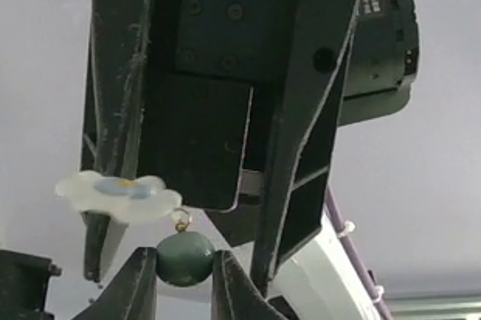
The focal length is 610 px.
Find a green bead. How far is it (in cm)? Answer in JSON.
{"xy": [185, 255], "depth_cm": 13.8}
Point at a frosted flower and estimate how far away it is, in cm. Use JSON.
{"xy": [134, 201], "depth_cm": 15.5}
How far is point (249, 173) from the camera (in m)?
0.229
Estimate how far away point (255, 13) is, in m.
0.209
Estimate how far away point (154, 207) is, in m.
0.155
